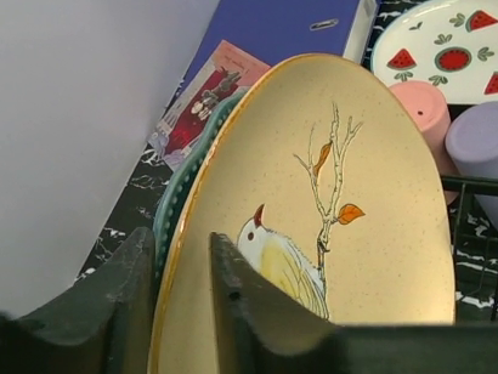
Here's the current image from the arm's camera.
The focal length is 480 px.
So, the teal scalloped plate at (171, 203) or the cream-orange plate at (317, 176), which would you say is farther from the gripper's fingertips?
(a) the cream-orange plate
(b) the teal scalloped plate
-> a
which way from the jaws is the pink cup at (420, 97) in the image, right or left?
(a) right
(b) left
-> a
In the image, is the pink cup at (420, 97) down or up with respect to the teal scalloped plate at (171, 203)?
(a) down
(b) up
-> b
Looking at the picture, would you say the lavender cup at (493, 140) is left or right of the cream-orange plate at (317, 176)?
(a) right
(b) left
-> a
